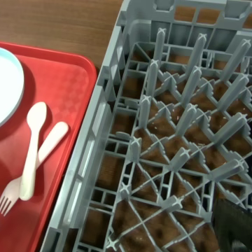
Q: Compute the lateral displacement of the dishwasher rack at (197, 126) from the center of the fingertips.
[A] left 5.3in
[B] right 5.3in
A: [B]
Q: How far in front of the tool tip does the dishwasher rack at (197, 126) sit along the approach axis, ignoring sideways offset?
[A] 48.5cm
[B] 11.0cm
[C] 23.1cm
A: [C]
